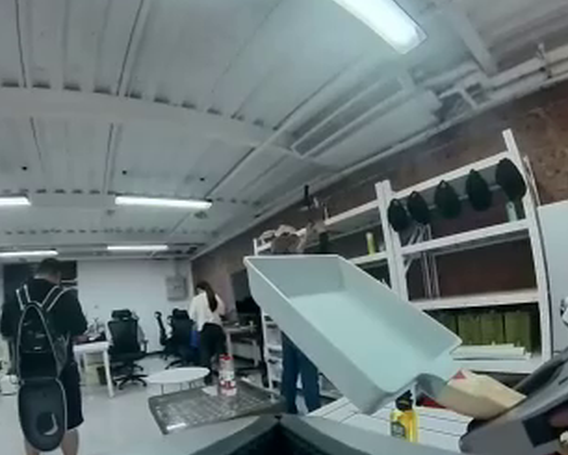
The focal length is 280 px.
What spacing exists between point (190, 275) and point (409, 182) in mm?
4614

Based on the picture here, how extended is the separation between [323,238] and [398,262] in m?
0.755

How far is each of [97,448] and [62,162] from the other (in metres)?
3.024

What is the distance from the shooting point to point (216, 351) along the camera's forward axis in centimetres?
355.9

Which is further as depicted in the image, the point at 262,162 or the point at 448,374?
the point at 262,162

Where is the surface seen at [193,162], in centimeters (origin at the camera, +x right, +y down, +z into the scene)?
(-110.4, -82.7, 342.9)

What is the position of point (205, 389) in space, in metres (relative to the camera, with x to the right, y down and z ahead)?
(-0.499, 0.998, 1.524)

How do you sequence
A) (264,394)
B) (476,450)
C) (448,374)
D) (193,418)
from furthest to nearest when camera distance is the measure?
(264,394), (193,418), (448,374), (476,450)

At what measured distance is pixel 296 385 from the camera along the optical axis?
220.8cm

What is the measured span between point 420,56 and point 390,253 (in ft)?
5.301

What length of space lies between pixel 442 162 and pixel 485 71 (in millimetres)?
874

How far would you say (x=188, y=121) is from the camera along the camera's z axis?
237.1 cm

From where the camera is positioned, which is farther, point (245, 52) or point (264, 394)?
point (245, 52)

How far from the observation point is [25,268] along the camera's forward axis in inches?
175.63

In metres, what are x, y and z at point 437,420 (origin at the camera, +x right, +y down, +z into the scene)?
(0.438, 0.521, 0.610)

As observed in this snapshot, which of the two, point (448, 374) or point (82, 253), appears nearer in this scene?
point (448, 374)

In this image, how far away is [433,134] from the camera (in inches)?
99.66

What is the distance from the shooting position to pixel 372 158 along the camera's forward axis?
2.999m

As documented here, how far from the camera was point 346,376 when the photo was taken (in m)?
0.191

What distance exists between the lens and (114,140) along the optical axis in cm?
263.8

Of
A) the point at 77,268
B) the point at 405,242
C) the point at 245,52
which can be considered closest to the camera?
the point at 245,52

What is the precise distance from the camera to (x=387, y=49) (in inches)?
78.17

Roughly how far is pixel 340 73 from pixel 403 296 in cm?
186.3
